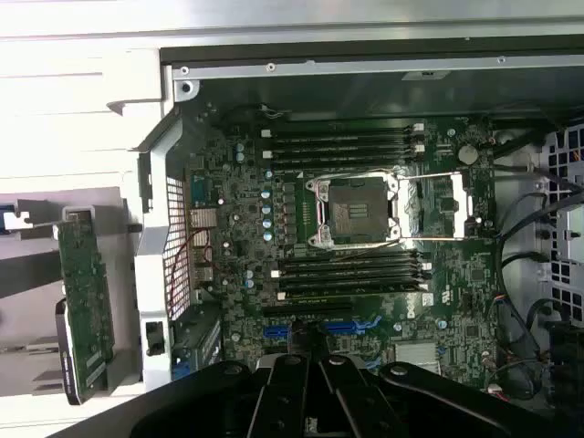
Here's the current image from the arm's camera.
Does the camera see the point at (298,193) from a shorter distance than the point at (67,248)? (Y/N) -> N
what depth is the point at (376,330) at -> It's about 14.4 inches away.
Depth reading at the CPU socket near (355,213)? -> 14.1 inches.
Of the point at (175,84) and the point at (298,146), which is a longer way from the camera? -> The point at (298,146) is deeper.
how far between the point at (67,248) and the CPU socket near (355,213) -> I'd say 10.2 inches.
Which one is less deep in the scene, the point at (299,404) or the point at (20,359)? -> The point at (299,404) is closer to the camera.
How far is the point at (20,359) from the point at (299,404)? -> It's about 16.2 inches.
